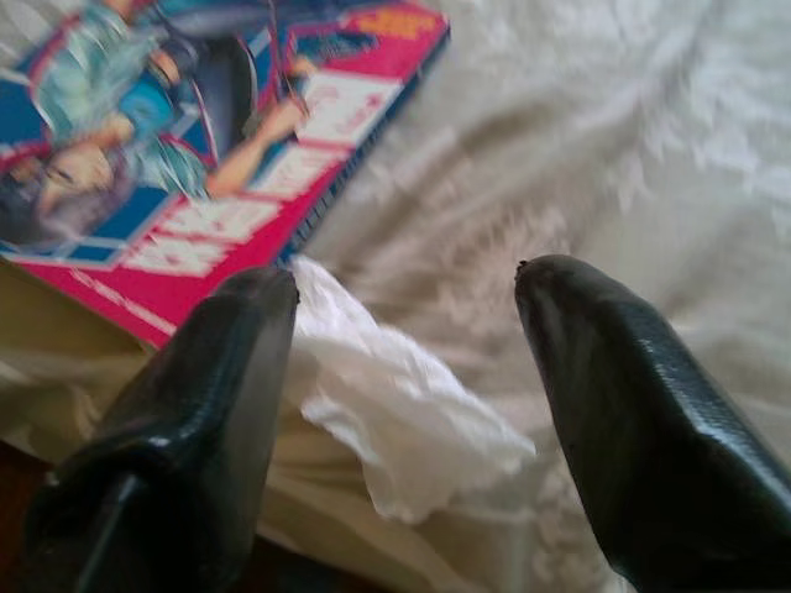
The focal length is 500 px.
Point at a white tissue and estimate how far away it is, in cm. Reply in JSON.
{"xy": [429, 444], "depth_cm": 17.4}
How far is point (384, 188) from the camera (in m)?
0.212
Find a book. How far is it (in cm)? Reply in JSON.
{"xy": [182, 136], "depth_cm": 20.5}
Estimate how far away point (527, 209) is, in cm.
21.2
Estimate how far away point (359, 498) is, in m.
0.182
